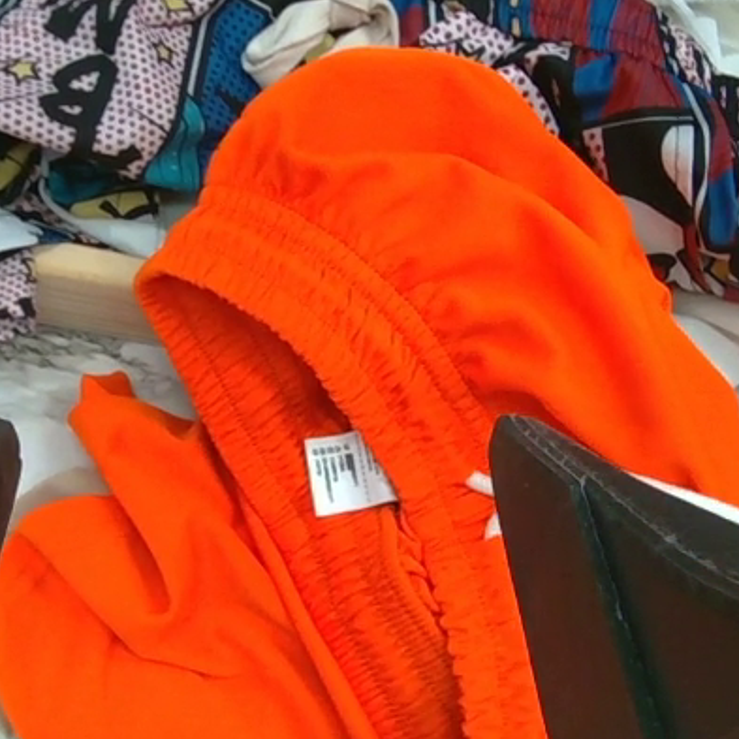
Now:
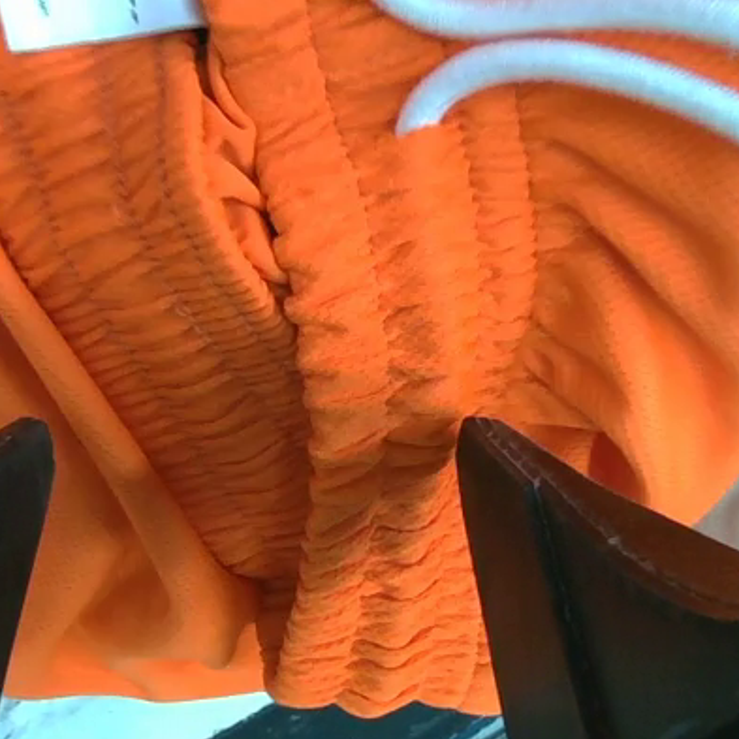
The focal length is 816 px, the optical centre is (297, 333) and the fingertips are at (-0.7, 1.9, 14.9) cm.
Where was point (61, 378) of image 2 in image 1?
[333, 681]
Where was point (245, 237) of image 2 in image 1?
[419, 589]
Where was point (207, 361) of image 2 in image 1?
[406, 662]
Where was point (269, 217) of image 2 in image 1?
[430, 580]
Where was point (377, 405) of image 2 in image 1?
[492, 676]
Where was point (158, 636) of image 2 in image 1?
out of view
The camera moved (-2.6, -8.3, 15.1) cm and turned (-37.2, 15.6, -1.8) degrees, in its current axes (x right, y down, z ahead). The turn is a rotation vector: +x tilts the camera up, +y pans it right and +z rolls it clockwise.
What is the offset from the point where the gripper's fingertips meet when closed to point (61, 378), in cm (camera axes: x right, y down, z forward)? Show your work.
Match in image 1: (333, 681)
Lens distortion: small
With the camera's turn undone = (333, 681) rotated by (37.2, -15.6, 1.8) degrees = (101, 124)
Shift in y = 124 − 378 = -254 px
Pixels from centre = 124 − 333 = -209 px
Depth = (focal length × move down − pixels from centre × move ahead) ÷ shift = (816 × (-8.3) − (-209) × 15.1) ÷ (-254) = (-6772.8 − (-3155.9)) ÷ (-254) = -3616.9 ÷ (-254) = 14.2 cm
Right of the camera = (x − centre x) × depth ÷ focal length = (61 − 297) × 14.2 ÷ 816 = -4.1 cm
Down from the camera = (y − centre y) × depth ÷ focal length = (378 − 333) × 14.2 ÷ 816 = 0.8 cm
From the fingertips = (right, down, depth) − fingertips = (-4.1, 0.8, 14.2) − (-0.7, 1.9, 14.9) = (-3.4, -1.1, -0.7) cm
Between the fingers? maybe
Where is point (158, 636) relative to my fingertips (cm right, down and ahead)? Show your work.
Match in image 1: out of view, so can't triangulate
Depth by eye ≈ 17.4 cm
Right of the camera = (x − centre x) × depth ÷ focal length = (158 − 297) × 17.4 ÷ 816 = -3.0 cm
Down from the camera = (y − centre y) × depth ÷ focal length = (636 − 333) × 17.4 ÷ 816 = 6.5 cm
From the fingertips = (right, down, depth) − fingertips = (-3.0, 6.5, 17.4) − (-0.7, 1.9, 14.9) = (-2.3, 4.6, 2.5) cm
Between the fingers? no
